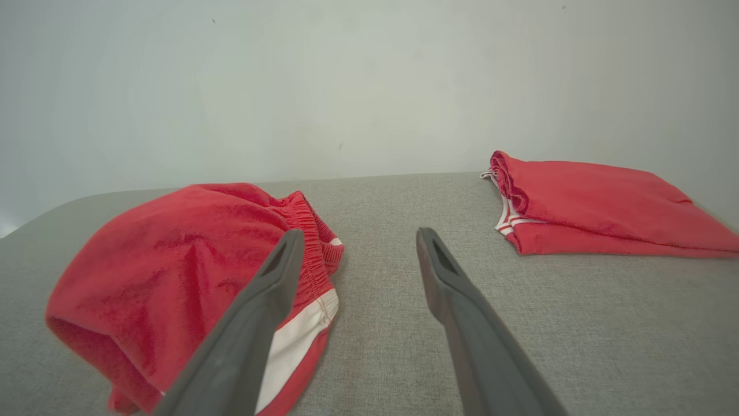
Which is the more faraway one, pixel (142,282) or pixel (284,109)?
pixel (284,109)
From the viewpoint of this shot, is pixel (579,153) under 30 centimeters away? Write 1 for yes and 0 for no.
0
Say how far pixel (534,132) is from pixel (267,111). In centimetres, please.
51.4
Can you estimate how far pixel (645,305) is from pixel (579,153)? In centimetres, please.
43.1
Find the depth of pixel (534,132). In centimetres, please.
52.6
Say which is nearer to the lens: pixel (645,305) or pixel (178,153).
pixel (645,305)
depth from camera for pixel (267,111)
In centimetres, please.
55.9
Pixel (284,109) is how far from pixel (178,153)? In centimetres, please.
28.0
